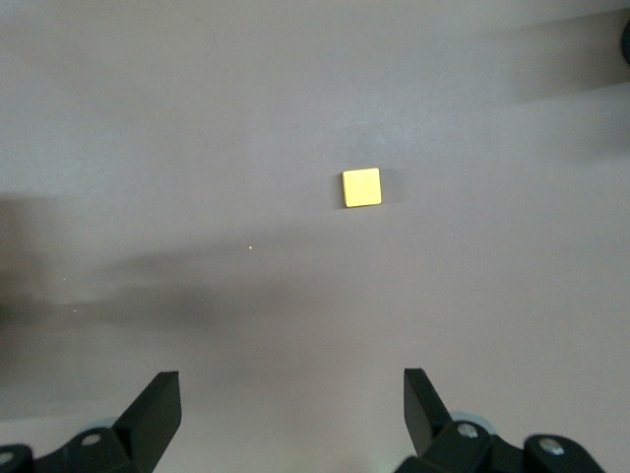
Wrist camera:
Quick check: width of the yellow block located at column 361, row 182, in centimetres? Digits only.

5.2

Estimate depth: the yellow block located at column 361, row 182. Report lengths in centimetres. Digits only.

52.8

